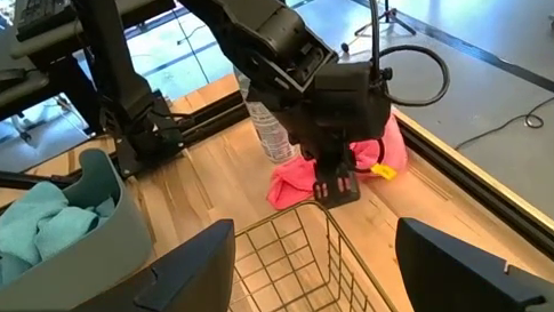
1. Compared with point column 297, row 76, is point column 410, row 66 closer to the camera? (yes/no)
no
2. Please tell me the depth of point column 384, row 191 as seen from the camera. Tell me briefly.
Roughly 0.524 metres from the viewpoint.
3. Which is more close to camera, point column 261, row 197 or point column 336, row 263? Answer in a sentence.
The closer one is point column 336, row 263.
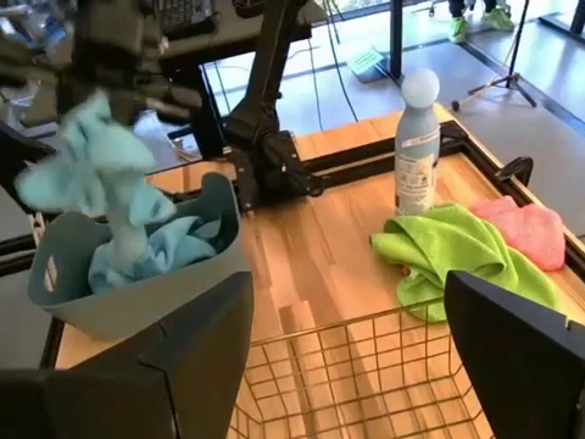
4. Compared with point column 167, row 182, is point column 573, row 84 closer to the camera? (yes/no)
no
5. Please tell me the depth of point column 363, row 96 as seen from the camera. Tell me briefly.
Roughly 2.596 metres from the viewpoint.
6. Which is more close to camera, point column 16, row 348 or point column 227, row 382? Answer in a sentence.
The closer one is point column 227, row 382.
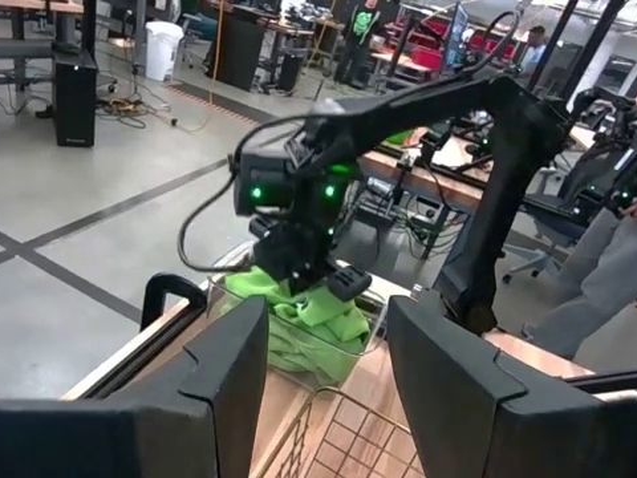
7. Compared with point column 158, row 24, is point column 69, row 53 closer to the camera? (yes/no)
yes
8. Please tell me the depth of point column 238, row 28 as seen from the camera. Tell me briefly.
Roughly 5.211 metres from the viewpoint.
9. Which is more close to camera, point column 406, row 223 or point column 234, row 414? Answer in a sentence.
The closer one is point column 234, row 414.
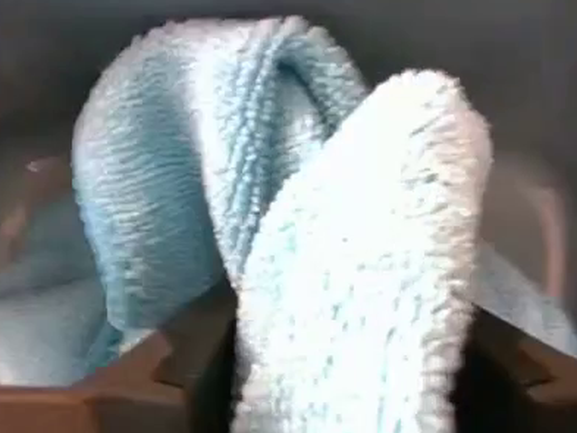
10. Compared with point column 367, row 115, is point column 132, row 91 closer to the camera? (yes/no)
no
11. Please tell me the depth of point column 219, row 84 as seen from the camera. Tell me briefly.
Roughly 0.090 metres from the viewpoint.
12. Which is more close to camera, point column 372, row 210 or point column 112, row 251? Answer in a sentence.
The closer one is point column 372, row 210.
